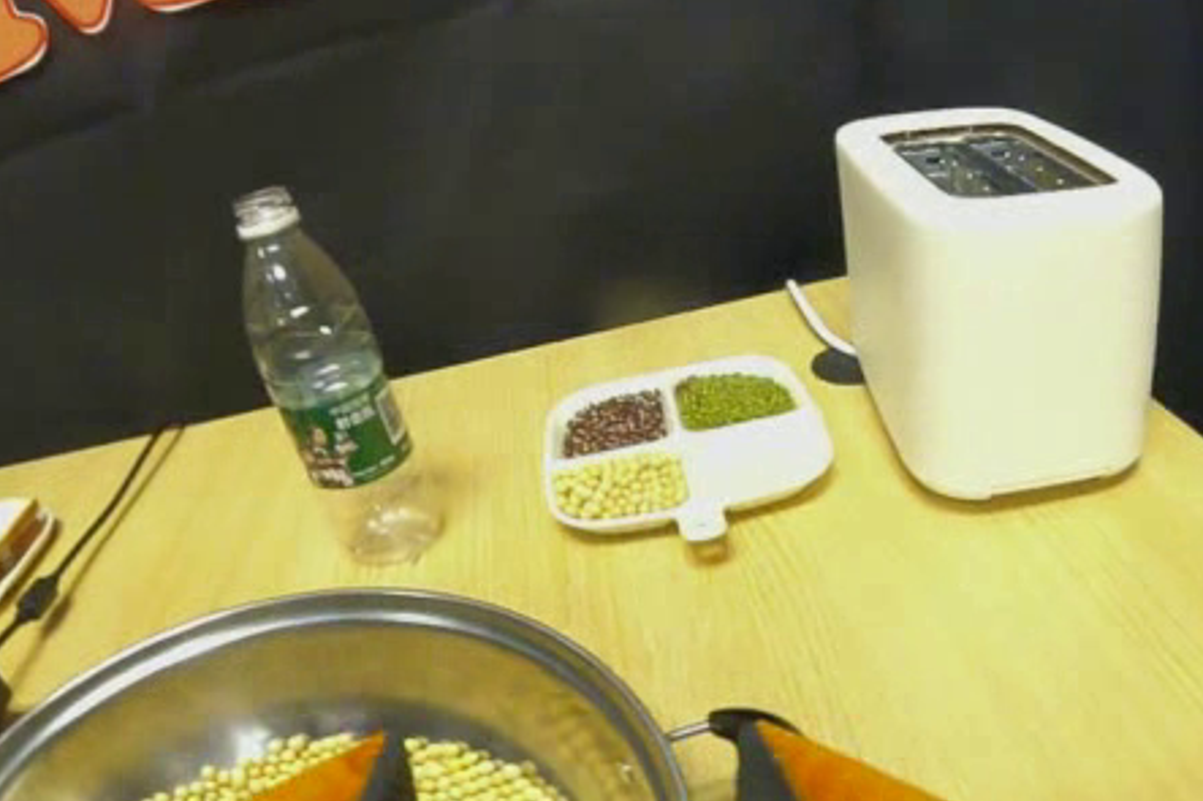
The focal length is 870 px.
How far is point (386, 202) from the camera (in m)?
0.725
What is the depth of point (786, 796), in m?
0.122
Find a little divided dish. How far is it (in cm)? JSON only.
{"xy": [682, 443], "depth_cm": 48.3}
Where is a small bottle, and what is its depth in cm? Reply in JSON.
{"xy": [308, 335], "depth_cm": 41.4}
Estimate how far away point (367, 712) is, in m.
0.321
